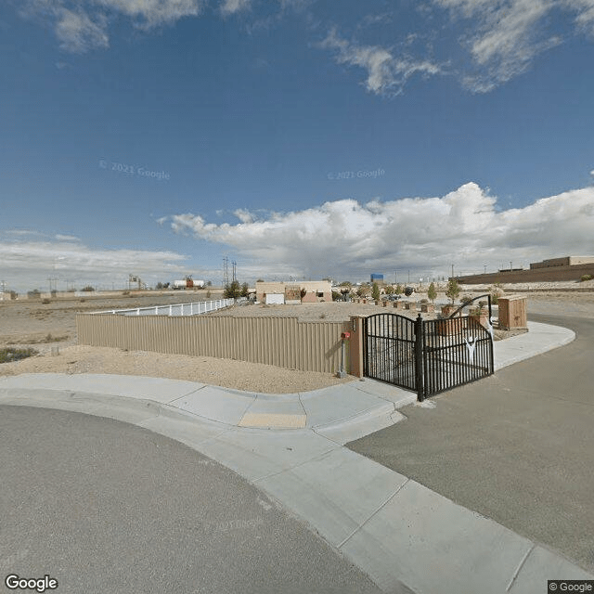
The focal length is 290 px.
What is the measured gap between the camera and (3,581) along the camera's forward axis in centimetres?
219

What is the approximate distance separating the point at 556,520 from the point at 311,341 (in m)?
5.56

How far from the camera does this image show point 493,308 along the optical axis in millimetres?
21781

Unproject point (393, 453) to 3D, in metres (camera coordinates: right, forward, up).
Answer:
(1.32, 3.92, -2.14)

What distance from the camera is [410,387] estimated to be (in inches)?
244

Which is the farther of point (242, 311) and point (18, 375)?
point (242, 311)

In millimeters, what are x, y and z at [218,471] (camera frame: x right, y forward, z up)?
(-978, 3568, -2183)

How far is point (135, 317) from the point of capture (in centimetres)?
1096

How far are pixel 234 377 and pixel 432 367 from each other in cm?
476

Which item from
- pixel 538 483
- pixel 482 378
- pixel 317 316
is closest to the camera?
pixel 538 483

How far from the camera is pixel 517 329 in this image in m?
13.1

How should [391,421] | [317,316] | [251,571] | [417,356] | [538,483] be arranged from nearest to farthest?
1. [251,571]
2. [538,483]
3. [391,421]
4. [417,356]
5. [317,316]

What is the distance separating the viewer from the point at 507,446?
4012 millimetres

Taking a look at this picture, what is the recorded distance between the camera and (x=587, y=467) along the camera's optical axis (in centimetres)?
351

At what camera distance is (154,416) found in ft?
17.3

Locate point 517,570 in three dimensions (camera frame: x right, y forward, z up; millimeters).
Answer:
(1743, 2262, -2161)

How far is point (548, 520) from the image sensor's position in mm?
2723

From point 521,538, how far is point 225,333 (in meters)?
7.95

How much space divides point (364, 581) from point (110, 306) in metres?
57.1

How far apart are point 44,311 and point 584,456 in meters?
60.9

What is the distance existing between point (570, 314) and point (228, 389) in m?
25.8

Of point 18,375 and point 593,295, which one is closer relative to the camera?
point 18,375

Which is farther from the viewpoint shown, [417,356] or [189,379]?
[189,379]
